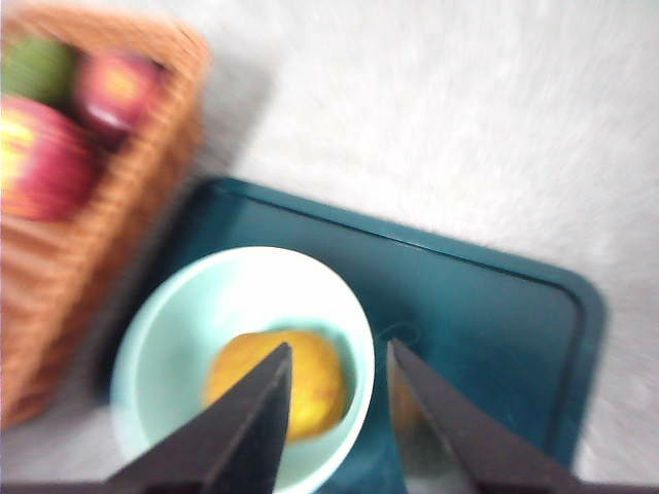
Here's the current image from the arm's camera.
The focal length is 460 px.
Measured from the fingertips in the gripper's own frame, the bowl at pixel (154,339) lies 9.4 centimeters to the left, 5.8 centimeters down and 10.0 centimeters forward.
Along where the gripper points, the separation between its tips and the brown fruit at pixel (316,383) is 7.9 centimeters.
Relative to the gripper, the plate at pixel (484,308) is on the right.
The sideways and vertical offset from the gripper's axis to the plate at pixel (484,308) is 8.2 centimeters to the right and 5.6 centimeters down.
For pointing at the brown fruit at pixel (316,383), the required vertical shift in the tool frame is down.
